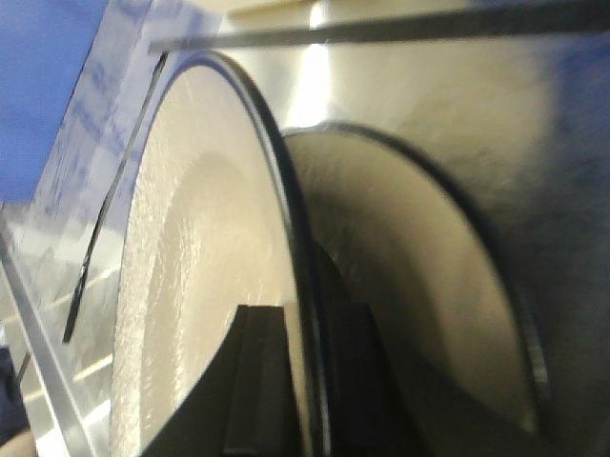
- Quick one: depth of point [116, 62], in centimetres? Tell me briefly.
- From the viewpoint of this photo, point [116, 62] is 57.5 centimetres away.
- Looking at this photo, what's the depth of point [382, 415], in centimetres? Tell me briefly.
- In this image, the depth of point [382, 415] is roughly 7.3 centimetres.
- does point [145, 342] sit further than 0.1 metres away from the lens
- Yes.
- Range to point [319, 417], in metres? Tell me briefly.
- The depth of point [319, 417] is 0.074 metres.
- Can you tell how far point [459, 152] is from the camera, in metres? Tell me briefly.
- Along the camera's viewing axis, point [459, 152] is 0.211 metres out.
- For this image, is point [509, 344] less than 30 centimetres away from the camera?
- Yes.
